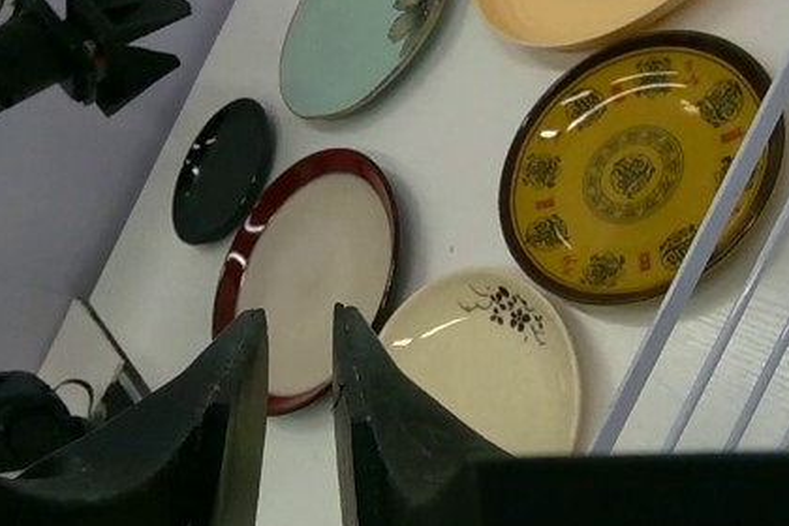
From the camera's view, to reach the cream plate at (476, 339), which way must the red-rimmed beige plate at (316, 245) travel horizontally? right
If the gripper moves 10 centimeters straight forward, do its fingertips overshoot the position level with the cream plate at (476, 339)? No
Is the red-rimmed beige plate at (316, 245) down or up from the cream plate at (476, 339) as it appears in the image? up
